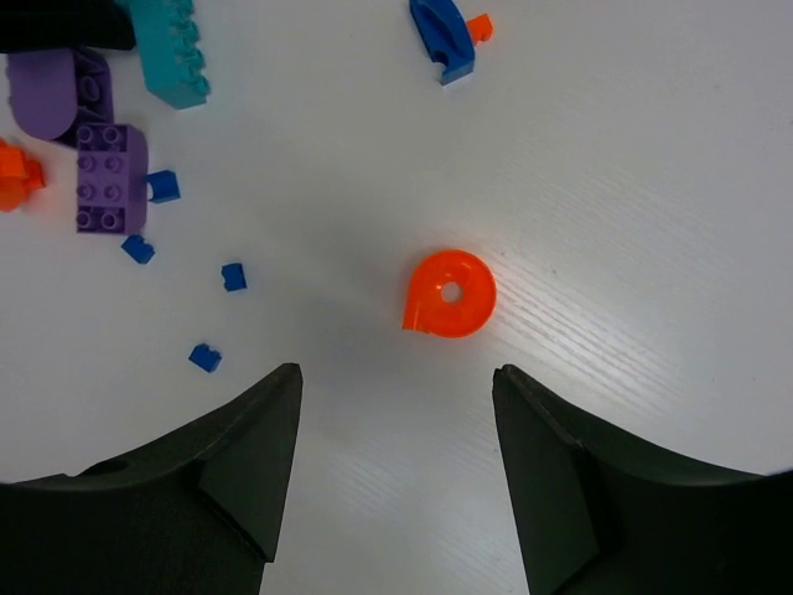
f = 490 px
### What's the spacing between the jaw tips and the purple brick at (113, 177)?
Approximately 8.9in.

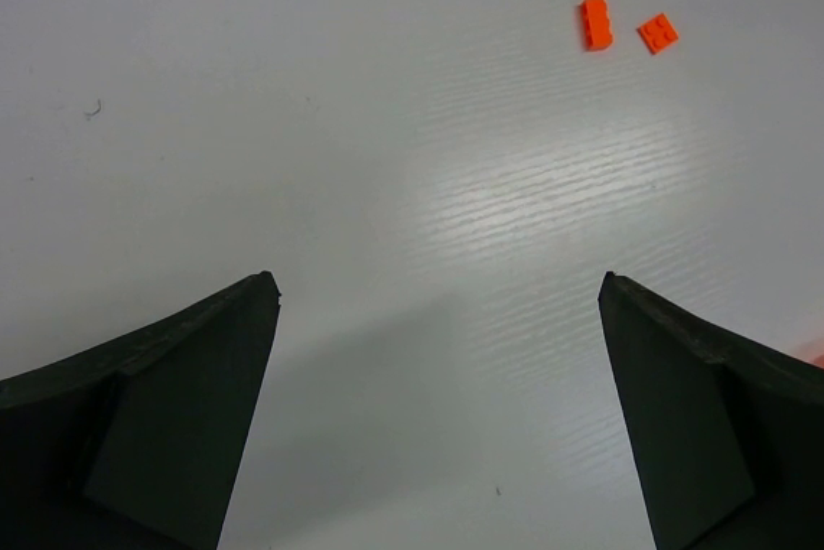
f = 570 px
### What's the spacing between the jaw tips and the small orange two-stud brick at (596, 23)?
Approximately 7.2in.

